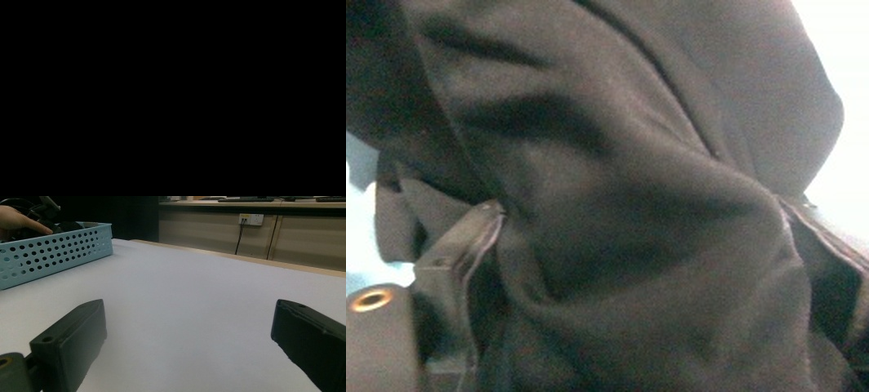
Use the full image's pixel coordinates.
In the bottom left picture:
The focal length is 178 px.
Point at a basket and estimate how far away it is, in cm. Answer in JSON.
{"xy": [61, 249], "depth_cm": 39.6}
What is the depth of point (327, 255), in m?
1.190
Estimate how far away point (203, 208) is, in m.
1.470
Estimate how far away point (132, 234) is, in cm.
123.9
